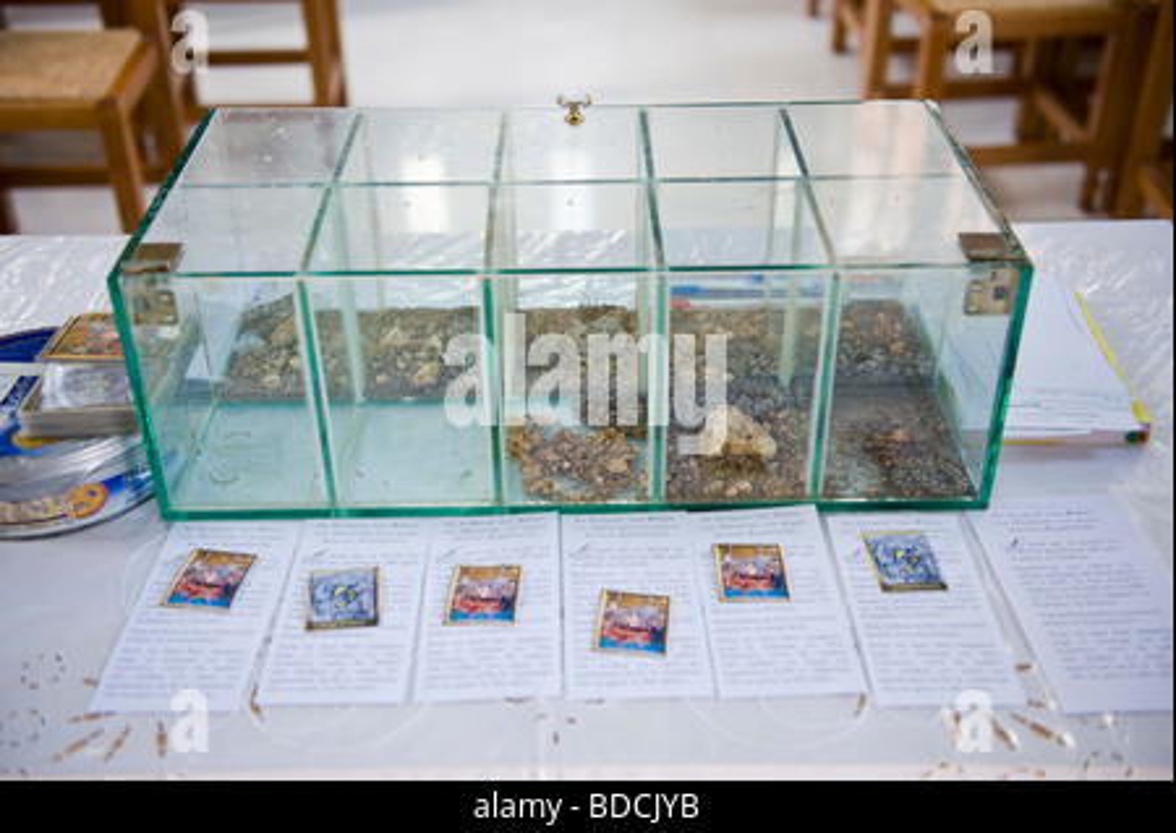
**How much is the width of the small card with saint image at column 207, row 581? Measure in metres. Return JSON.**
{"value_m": 0.04}

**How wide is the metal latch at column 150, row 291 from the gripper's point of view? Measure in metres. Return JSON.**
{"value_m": 0.03}

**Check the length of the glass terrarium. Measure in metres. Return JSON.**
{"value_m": 0.63}

